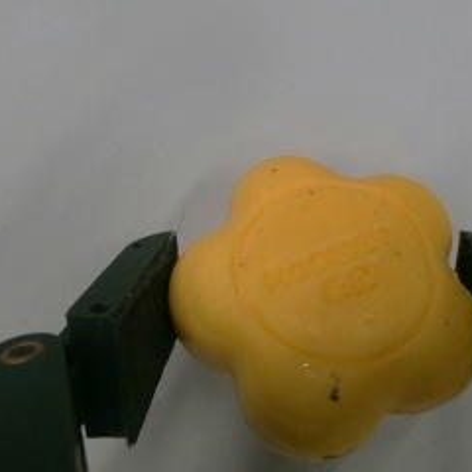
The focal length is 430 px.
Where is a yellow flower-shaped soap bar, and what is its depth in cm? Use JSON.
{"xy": [325, 309], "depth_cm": 6.9}
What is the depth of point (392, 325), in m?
0.069
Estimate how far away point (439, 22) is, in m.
0.137
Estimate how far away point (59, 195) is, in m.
0.127
